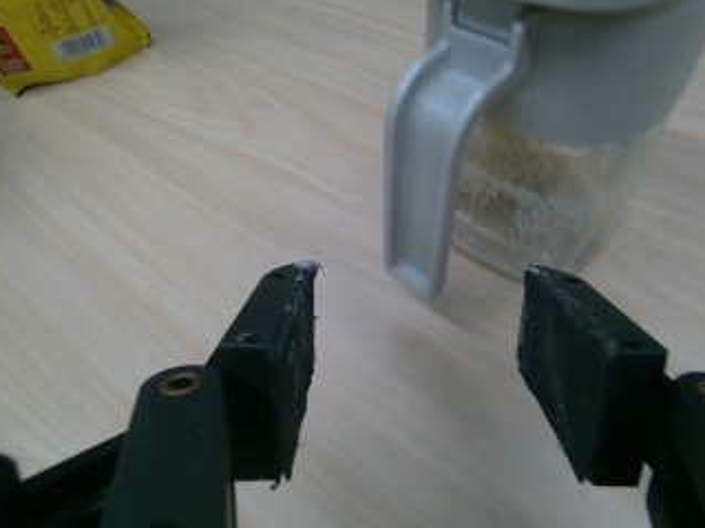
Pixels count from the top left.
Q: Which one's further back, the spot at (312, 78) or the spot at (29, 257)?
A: The spot at (312, 78)
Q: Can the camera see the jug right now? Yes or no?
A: Yes
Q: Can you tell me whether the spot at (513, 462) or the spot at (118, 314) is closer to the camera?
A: The spot at (513, 462)
